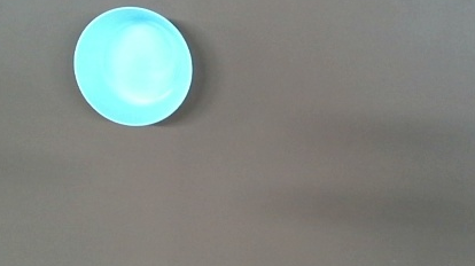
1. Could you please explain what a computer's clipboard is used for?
It temporarily holds copied or cut content so that it can be pasted elsewhere.
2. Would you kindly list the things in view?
Light blue bowl, grey-brown surface
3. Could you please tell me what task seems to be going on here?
No clear task
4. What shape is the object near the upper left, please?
Round
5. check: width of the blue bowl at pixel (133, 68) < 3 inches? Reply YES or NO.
NO.
